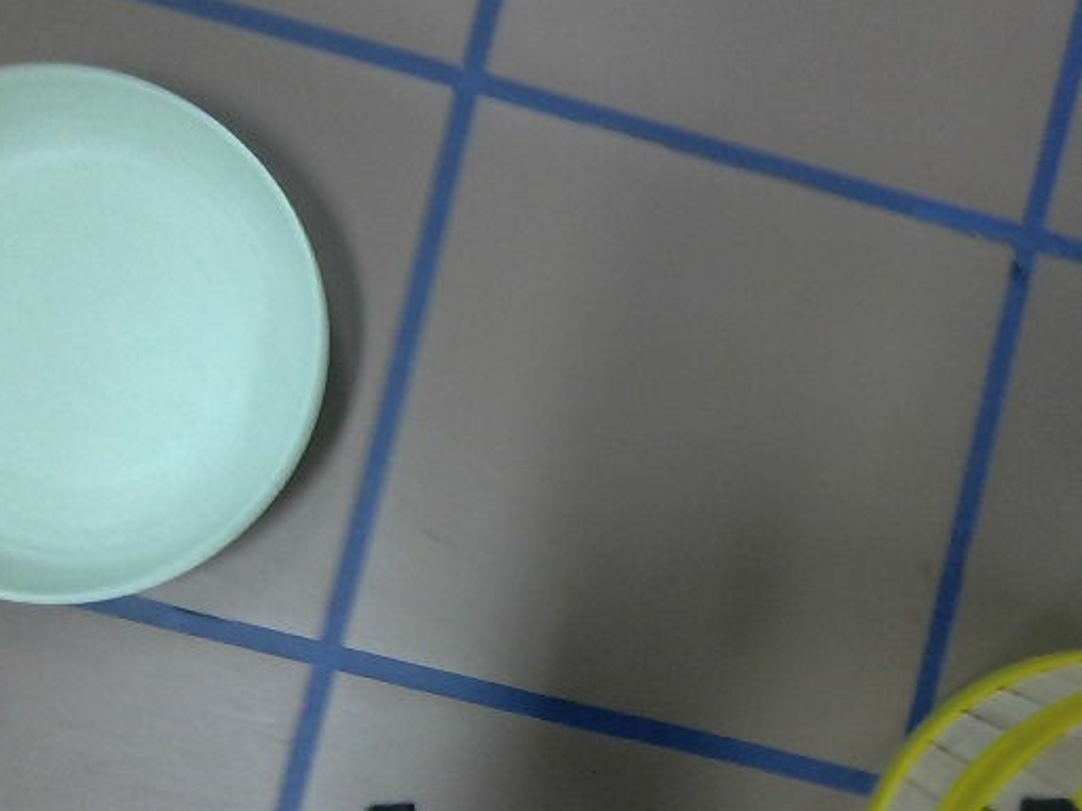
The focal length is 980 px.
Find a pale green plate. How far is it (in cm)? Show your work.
Location: (138, 298)
Edge pixels: (140, 81), (140, 588)
Size in pixels = 588 - 81 = 507 px
True size: about 19.5 cm
Depth = focal length * true size / size in pixels = 980 * 19.5 / 507 = 37.7 cm
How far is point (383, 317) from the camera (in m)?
0.403
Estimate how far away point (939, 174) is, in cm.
42.2
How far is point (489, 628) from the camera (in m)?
0.401
